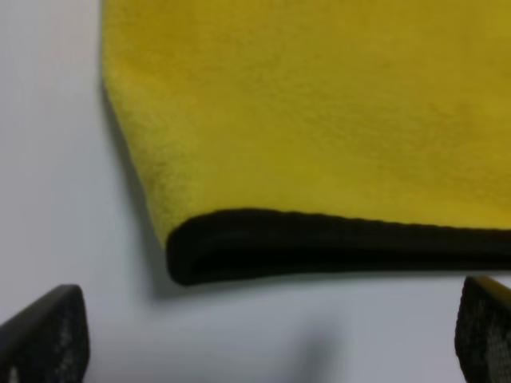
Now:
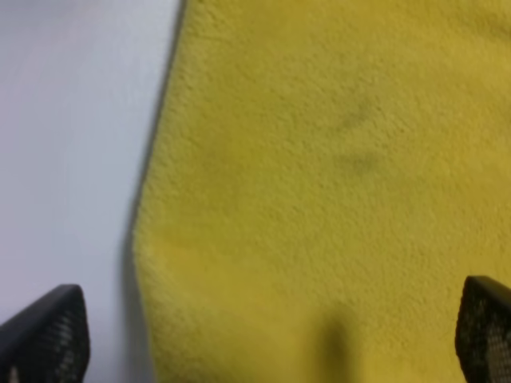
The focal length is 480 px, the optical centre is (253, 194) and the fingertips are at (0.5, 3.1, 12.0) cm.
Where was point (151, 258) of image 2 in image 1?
[117, 78]
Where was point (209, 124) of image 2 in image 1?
out of view
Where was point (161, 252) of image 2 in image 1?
[127, 74]
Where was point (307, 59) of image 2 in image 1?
out of view
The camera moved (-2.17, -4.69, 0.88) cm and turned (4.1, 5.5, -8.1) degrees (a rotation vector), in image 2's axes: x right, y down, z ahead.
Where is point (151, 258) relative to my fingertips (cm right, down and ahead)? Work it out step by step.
Same point in image 1: (117, 78)
Lens distortion: small
Corrected for the turn = (117, 78) rotated by (-4.1, -5.5, 8.1) degrees = (84, 89)
Shift in y = 89 - 258 = -169 px
Pixels from centre = 89 - 194 = -105 px
Depth = (focal length * move down - pixels from centre * move ahead) / shift = (480 * (-4.69) - (-105) * 0.88) / (-169) = (-2251.2 - (-92.4)) / (-169) = -2158.8 / (-169) = 12.8 cm
Right of the camera = (x - centre x) * depth / focal length = (151 - 253) * 12.8 / 480 = -2.7 cm
Down from the camera = (y - centre y) * depth / focal length = (258 - 194) * 12.8 / 480 = 1.7 cm
Offset = (right, down, depth) - fingertips = (-2.7, 1.7, 12.8) - (0.5, 3.1, 12.0) = (-3.2, -1.4, 0.8) cm
Would the fingertips close on that exact spot? maybe
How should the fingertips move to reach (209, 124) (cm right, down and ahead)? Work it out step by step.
Same point in image 1: out of view, so can't triangulate
Depth by eye ~ 13.8 cm
Right of the camera = (x - centre x) * depth / focal length = (209 - 253) * 13.8 / 480 = -1.3 cm
Down from the camera = (y - centre y) * depth / focal length = (124 - 194) * 13.8 / 480 = -2.0 cm
Offset = (right, down, depth) - fingertips = (-1.3, -2.0, 13.8) - (0.5, 3.1, 12.0) = (-1.8, -5.1, 1.8) cm
Would the fingertips close on that exact spot? no
